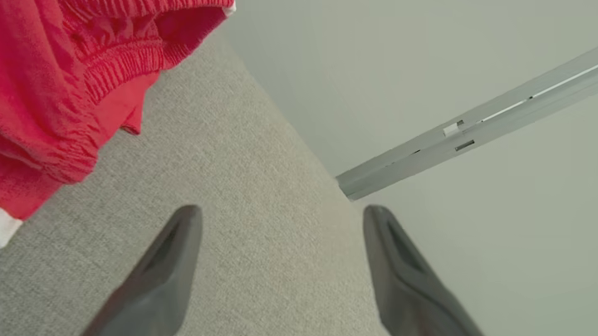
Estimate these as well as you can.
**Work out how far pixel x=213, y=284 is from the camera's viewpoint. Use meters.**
Roughly 0.221 m

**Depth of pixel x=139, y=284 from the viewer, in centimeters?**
Roughly 7.5 cm

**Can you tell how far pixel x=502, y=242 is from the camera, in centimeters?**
Roughly 88.5 cm

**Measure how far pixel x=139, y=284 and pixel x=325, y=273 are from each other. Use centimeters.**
Roughly 27.3 cm

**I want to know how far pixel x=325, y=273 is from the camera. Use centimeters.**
Roughly 33.4 cm

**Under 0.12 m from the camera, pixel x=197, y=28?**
No

